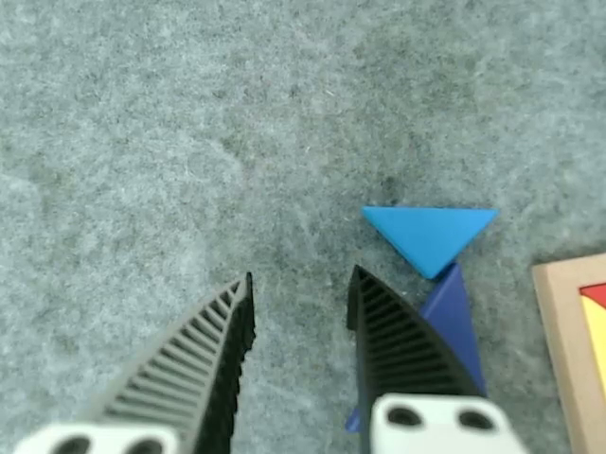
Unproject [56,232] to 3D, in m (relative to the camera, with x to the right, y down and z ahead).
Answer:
(-0.089, 0.001, 0.155)

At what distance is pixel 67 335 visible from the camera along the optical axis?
14.9cm

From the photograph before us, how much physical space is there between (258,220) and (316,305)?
37 mm

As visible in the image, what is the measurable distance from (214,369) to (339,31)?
13.9 centimetres

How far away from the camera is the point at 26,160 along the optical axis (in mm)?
160

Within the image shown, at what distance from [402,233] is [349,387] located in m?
0.056

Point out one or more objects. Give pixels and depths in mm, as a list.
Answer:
- light blue triangle (431, 232): 148 mm
- wooden tray (559, 323): 145 mm

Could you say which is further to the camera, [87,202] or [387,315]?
[87,202]

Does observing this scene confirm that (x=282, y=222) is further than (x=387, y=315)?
Yes

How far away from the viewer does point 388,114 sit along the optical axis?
164 millimetres

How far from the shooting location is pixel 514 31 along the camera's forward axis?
0.170 m

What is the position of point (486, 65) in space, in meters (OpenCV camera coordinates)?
(0.072, -0.064, 0.168)

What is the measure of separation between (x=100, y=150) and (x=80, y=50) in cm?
4.3

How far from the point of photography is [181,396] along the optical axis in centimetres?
8.3

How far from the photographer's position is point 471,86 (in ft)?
0.546

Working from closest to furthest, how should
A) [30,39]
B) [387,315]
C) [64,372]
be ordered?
1. [387,315]
2. [64,372]
3. [30,39]

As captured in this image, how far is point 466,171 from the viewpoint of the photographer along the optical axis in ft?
0.528

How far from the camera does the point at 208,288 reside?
5.99 inches
